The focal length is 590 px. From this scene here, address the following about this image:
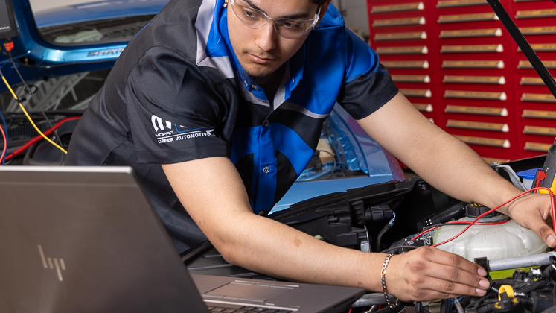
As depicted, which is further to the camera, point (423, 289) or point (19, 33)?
point (19, 33)

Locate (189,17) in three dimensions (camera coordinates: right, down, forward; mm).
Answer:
(-179, -280, 1179)

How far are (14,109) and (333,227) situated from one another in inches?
71.4

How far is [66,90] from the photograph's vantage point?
8.39 feet

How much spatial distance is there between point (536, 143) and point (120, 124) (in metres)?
3.04

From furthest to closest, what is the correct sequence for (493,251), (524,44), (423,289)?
(524,44)
(493,251)
(423,289)

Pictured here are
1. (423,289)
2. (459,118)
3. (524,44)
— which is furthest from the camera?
(459,118)

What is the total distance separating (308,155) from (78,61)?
48.4 inches

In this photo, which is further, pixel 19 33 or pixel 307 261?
pixel 19 33

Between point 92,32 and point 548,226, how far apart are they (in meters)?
2.08

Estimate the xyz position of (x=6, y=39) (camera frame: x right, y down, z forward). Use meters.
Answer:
(-0.94, -0.41, 2.04)

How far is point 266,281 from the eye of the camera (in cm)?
93

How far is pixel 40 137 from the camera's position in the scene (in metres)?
2.18

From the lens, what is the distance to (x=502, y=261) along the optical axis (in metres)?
0.91

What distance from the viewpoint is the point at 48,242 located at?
69 cm

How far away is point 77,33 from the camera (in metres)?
2.49

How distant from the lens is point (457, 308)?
2.69 feet

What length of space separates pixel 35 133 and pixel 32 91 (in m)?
0.32

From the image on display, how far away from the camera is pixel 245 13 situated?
1029 mm

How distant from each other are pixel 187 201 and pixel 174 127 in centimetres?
13

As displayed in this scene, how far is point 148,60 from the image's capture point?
1.12 meters

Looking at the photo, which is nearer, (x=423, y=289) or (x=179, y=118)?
(x=423, y=289)

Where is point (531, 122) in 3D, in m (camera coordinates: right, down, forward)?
(1.59, -0.21, 3.63)
